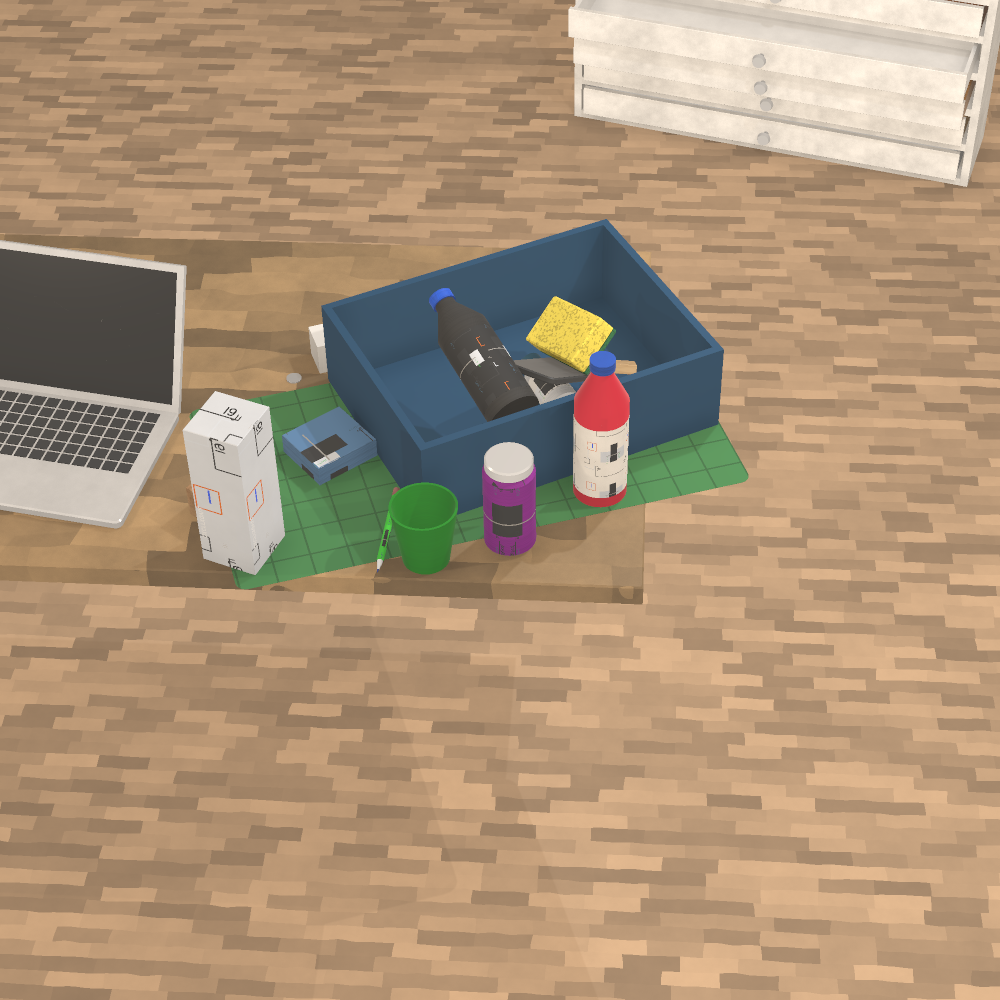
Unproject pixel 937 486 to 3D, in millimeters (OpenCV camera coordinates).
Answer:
(768, -24, 3599)

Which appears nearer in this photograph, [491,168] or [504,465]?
[504,465]

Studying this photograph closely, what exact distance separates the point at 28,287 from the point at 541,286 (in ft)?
2.140

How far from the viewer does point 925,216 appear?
4.180 metres

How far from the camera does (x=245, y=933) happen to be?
294.5 cm

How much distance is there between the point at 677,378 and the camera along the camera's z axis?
2.461 meters

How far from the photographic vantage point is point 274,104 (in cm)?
452.2

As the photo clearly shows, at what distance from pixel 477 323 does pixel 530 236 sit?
174.6cm

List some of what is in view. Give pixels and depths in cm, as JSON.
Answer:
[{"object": "jar", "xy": [509, 499], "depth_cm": 231.6}, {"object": "box", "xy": [234, 482], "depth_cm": 227.4}]

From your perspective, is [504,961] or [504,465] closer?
[504,465]

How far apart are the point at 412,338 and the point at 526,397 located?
28.5cm

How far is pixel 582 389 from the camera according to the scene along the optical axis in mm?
2355

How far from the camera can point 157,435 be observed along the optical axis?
8.308 ft

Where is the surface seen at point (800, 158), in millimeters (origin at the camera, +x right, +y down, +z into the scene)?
(636, -722, 4337)

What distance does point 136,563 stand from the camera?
238.8cm

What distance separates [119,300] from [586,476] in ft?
2.047

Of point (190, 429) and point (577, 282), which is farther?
point (577, 282)

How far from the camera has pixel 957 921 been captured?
294.0 cm
